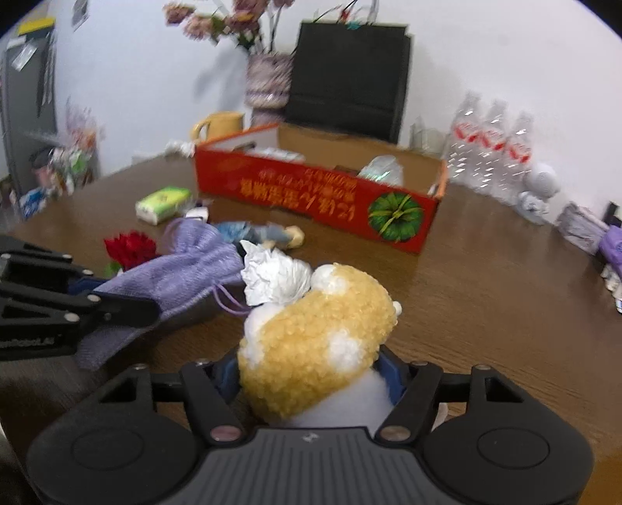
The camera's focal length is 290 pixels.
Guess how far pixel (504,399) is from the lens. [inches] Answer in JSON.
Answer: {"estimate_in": 2.7}
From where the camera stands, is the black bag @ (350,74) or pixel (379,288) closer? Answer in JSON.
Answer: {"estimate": "pixel (379,288)"}
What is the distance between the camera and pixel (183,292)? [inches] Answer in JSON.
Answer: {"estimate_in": 6.9}
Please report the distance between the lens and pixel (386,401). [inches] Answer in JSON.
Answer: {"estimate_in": 3.9}
